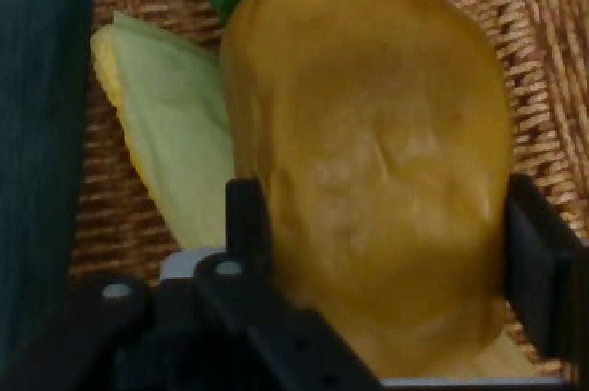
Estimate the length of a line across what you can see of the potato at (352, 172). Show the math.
True size ~ 4.6 cm
Edges: (260, 181), (511, 157)
Size in the image = sqrt((511 - 260)**2 + (181 - 157)**2) = 252 px
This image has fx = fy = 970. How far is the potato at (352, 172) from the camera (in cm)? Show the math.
Depth = focal length * true size / size in the image = 970 * 4.6 / 252 = 17.7 cm
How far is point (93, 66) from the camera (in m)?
0.255
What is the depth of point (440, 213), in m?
0.168
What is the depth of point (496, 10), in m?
0.262
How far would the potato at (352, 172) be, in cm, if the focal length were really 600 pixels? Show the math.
Depth = focal length * true size / size in the image = 600 * 4.6 / 252 = 11.0 cm
